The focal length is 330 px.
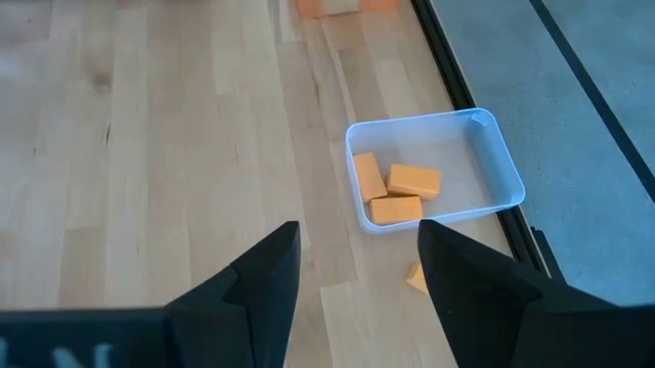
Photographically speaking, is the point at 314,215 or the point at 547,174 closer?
the point at 314,215

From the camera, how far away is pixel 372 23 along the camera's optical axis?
54.5 cm

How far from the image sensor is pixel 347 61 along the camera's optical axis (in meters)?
0.513

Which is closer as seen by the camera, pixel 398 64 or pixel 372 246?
pixel 372 246

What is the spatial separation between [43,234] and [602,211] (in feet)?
5.615

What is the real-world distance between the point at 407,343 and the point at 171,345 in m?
0.382

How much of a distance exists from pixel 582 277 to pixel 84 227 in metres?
1.512

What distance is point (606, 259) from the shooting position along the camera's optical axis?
1247 millimetres

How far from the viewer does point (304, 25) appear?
20.97 inches

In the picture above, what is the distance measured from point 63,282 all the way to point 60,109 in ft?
0.771

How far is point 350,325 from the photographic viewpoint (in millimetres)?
374

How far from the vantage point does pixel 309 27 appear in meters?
0.533

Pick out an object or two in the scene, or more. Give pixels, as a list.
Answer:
- clear bin (490, 153)

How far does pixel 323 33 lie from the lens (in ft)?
1.738

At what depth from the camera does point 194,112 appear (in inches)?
18.16

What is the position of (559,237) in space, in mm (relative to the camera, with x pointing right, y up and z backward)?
(891, -207, -1269)

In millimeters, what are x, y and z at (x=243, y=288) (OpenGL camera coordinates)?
(-17, -21, -65)

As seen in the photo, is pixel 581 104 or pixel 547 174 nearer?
pixel 547 174
